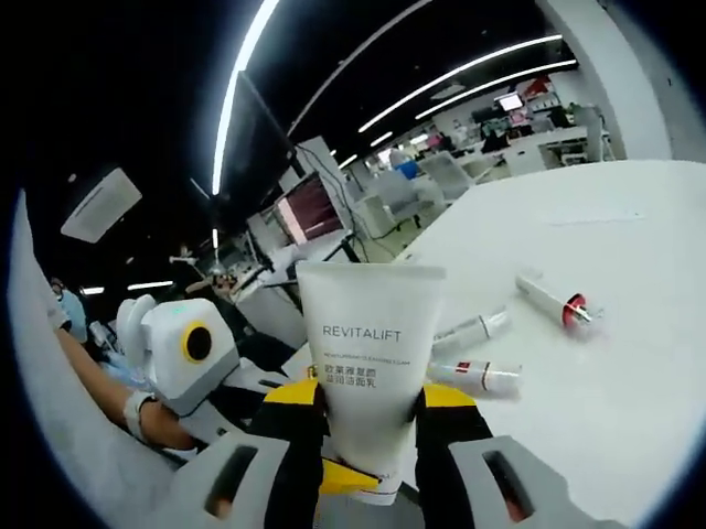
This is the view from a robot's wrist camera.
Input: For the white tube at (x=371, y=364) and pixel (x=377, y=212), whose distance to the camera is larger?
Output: pixel (x=377, y=212)
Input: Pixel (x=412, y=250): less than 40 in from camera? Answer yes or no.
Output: yes
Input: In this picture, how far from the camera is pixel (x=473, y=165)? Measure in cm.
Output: 207 cm
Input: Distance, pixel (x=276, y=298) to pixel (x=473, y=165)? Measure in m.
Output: 2.28 m
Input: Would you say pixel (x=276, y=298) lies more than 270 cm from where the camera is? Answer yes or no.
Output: no
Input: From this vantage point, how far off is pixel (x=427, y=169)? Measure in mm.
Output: 1886 mm
